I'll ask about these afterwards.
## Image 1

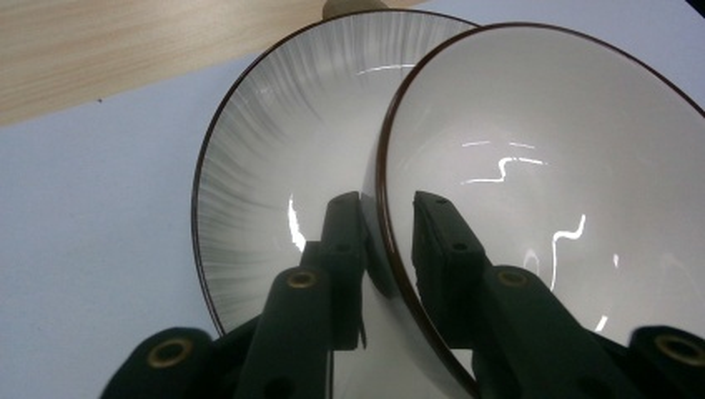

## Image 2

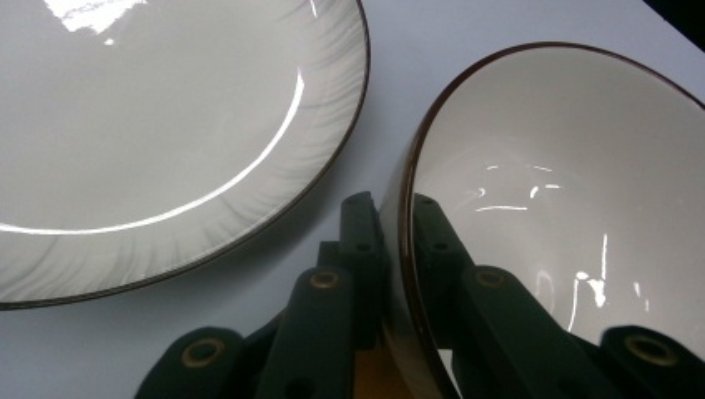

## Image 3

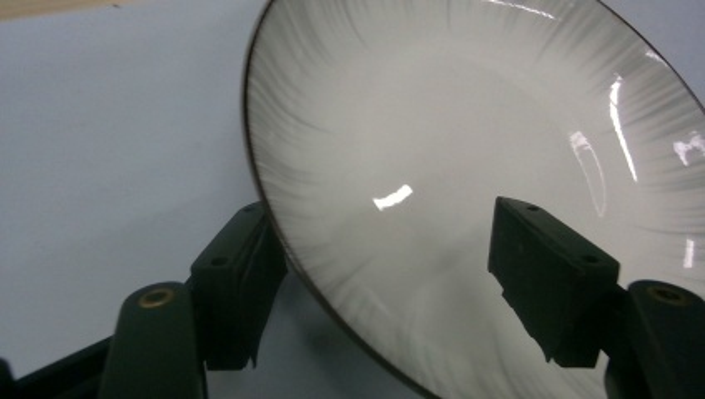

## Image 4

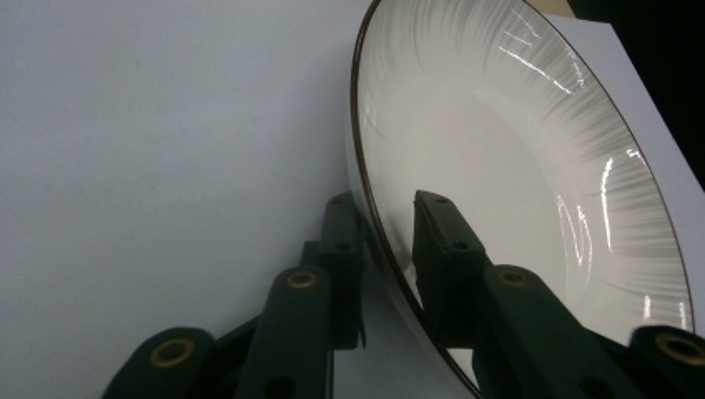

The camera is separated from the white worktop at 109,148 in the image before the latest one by 10.8 centimetres.
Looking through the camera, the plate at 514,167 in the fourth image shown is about 16.5 centimetres away.
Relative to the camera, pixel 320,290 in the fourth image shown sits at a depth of 6.2 centimetres.
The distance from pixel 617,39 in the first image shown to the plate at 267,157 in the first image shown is 25.2 centimetres.
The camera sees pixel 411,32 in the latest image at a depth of 13.5 centimetres.
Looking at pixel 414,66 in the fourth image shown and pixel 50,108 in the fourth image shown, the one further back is pixel 414,66 in the fourth image shown.
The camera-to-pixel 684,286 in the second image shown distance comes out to 10.3 centimetres.
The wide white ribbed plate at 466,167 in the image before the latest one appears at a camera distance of 13.6 centimetres.
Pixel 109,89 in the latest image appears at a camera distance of 8.9 centimetres.
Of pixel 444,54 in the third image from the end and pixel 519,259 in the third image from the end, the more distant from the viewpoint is pixel 444,54 in the third image from the end.
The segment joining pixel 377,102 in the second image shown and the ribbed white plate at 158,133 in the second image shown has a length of 8.9 centimetres.
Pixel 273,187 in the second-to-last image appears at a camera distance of 8.8 centimetres.
